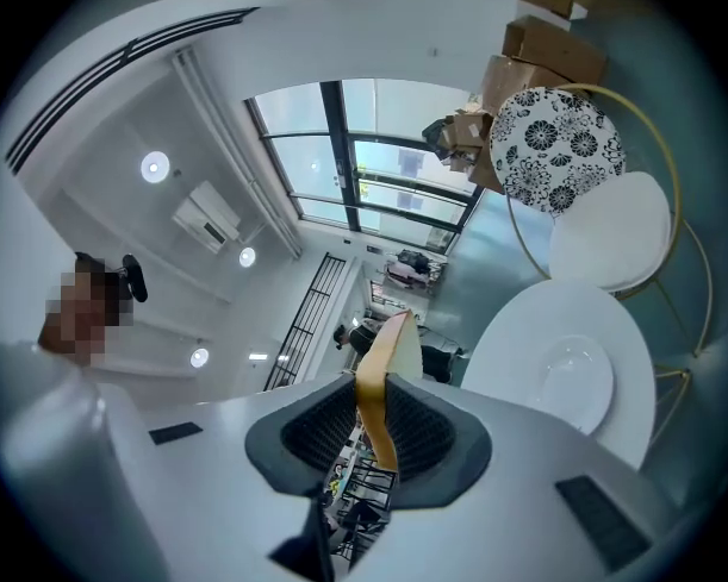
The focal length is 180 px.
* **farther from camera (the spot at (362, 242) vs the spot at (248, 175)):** spot at (362, 242)
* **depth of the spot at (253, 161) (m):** 3.91
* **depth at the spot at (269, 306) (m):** 6.94
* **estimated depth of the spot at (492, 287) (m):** 2.15
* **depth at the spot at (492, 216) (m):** 2.53
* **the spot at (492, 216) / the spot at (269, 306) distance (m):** 7.73
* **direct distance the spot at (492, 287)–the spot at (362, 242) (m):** 4.52
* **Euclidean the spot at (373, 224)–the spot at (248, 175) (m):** 4.04
